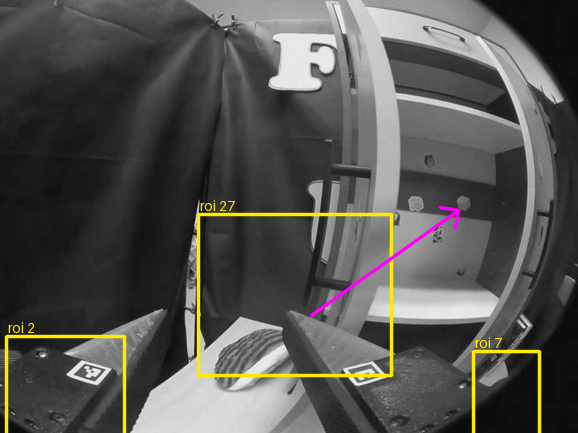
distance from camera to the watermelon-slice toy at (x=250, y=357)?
510 mm
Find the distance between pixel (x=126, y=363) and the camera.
67 mm
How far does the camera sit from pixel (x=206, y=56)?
614 mm
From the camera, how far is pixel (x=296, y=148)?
754 mm
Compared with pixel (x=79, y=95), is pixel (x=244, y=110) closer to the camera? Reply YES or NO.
NO
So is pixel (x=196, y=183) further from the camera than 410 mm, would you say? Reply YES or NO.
YES
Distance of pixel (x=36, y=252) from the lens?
252 mm
